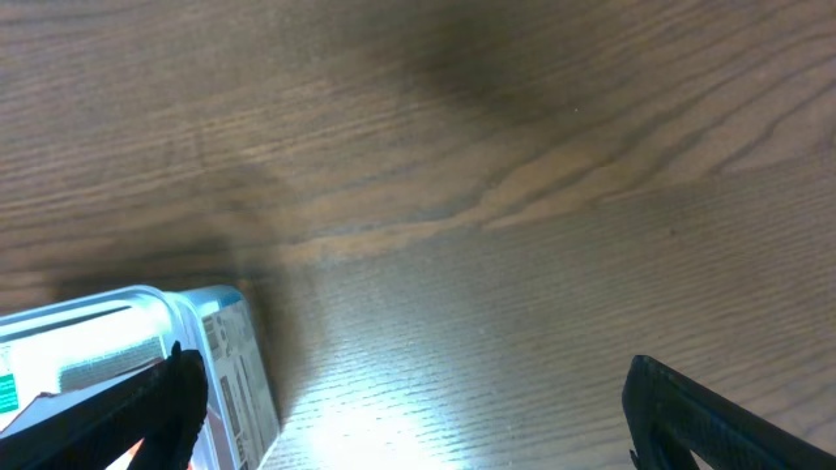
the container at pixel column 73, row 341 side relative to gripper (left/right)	Left
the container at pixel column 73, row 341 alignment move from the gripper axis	Left: 7.0 in; down: 2.8 in
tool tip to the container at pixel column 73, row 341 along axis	4.0 in
